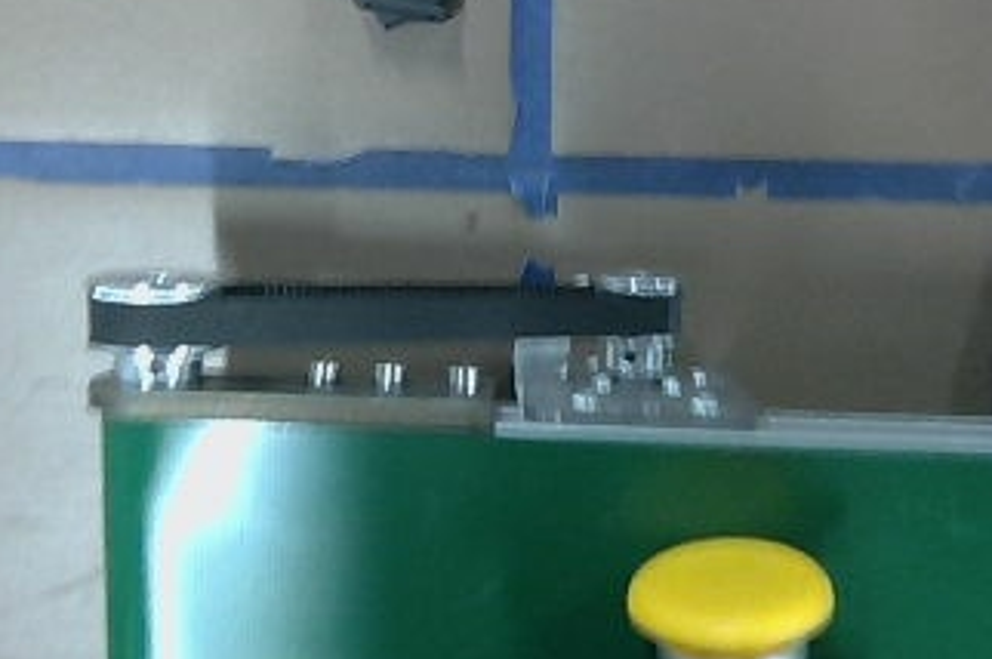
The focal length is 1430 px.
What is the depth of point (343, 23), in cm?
33.7
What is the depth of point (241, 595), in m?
0.288
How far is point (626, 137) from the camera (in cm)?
34.3
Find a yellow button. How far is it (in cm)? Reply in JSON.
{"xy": [716, 595], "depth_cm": 27.7}
